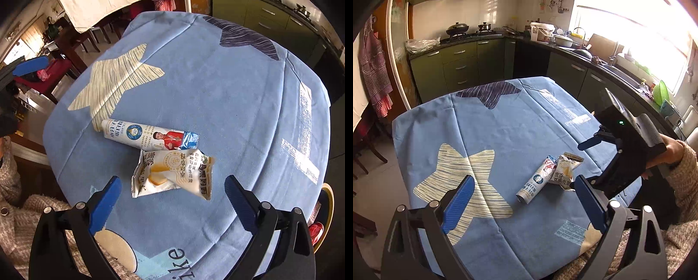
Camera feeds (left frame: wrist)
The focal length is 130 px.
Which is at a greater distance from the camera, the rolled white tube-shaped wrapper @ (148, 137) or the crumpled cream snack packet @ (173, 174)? rolled white tube-shaped wrapper
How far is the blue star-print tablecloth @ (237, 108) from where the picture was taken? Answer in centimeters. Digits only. 17.0
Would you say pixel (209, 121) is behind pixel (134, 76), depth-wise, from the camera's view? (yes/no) No
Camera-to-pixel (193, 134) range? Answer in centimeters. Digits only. 15.7
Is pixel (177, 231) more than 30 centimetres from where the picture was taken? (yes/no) No
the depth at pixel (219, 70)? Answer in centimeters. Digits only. 19.5
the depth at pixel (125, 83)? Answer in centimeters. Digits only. 21.3
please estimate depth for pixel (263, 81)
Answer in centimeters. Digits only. 17.8
